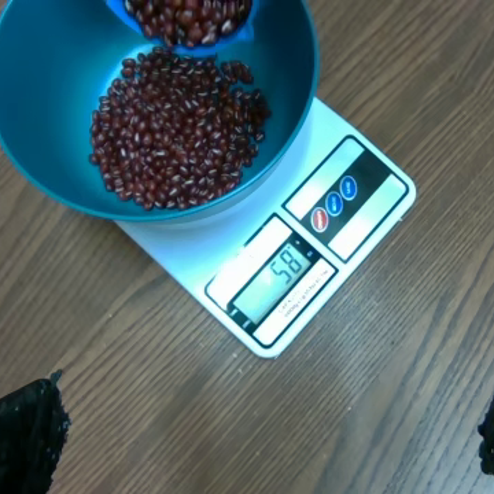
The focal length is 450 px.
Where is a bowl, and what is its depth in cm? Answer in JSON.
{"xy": [59, 45], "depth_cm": 25.8}
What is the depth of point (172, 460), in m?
0.278
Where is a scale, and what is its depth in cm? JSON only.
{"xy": [261, 258], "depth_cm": 28.3}
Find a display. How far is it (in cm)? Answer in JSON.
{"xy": [286, 268], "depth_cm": 28.3}
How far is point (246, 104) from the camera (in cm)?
27.6
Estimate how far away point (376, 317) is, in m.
0.294
